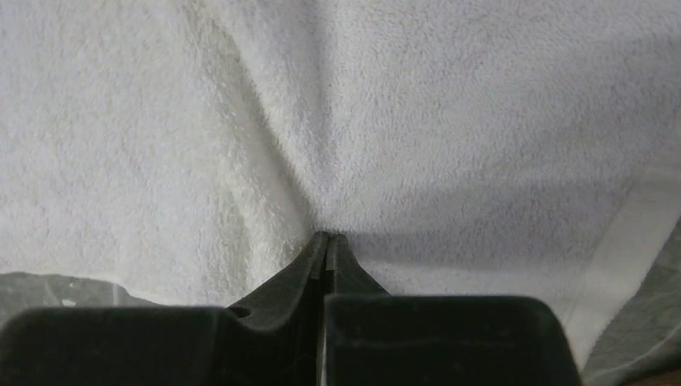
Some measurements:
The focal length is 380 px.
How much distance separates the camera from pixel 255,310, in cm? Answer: 7.5 centimetres
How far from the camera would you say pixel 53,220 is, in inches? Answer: 6.7 inches
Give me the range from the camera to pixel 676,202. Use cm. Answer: 12.0 centimetres
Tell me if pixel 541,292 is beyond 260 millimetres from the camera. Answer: no
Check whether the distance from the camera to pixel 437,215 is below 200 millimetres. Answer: yes
